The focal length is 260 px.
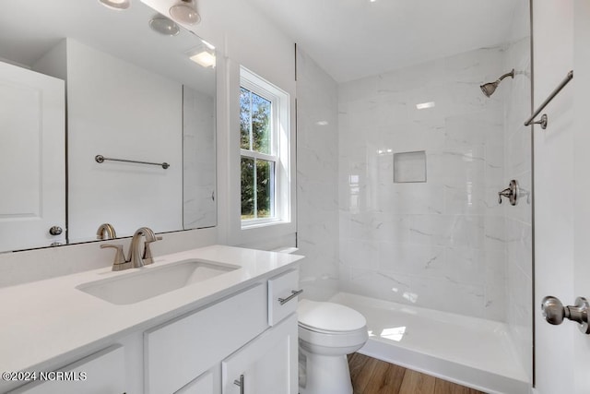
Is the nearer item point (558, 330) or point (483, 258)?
point (558, 330)

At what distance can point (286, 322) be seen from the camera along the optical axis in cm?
105

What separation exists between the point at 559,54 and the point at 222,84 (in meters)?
1.49

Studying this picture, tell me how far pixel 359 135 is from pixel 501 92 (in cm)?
122

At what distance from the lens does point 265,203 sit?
1990mm

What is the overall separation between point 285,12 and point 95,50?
4.08ft

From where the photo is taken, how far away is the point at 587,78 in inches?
17.9

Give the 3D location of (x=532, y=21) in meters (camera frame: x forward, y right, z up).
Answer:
(1.35, 1.23, 0.91)

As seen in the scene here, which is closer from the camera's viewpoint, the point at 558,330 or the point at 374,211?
the point at 558,330

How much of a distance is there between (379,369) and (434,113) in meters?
2.19

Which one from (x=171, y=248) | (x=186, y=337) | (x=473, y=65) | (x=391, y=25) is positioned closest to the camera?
(x=186, y=337)

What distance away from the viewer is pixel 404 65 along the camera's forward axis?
250cm

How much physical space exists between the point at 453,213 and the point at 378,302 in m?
1.12

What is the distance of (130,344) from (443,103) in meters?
2.76

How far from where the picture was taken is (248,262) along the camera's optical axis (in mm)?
1051

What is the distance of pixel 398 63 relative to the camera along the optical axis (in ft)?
8.08

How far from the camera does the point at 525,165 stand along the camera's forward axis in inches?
58.3

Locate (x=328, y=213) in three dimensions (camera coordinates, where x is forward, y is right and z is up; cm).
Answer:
(267, 35, -17)

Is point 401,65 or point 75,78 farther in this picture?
point 401,65

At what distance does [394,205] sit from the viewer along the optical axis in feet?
8.53

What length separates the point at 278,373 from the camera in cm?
99

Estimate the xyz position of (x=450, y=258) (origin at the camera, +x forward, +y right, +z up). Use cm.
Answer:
(236, 140, -56)

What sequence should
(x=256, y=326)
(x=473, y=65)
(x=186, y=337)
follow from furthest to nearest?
1. (x=473, y=65)
2. (x=256, y=326)
3. (x=186, y=337)
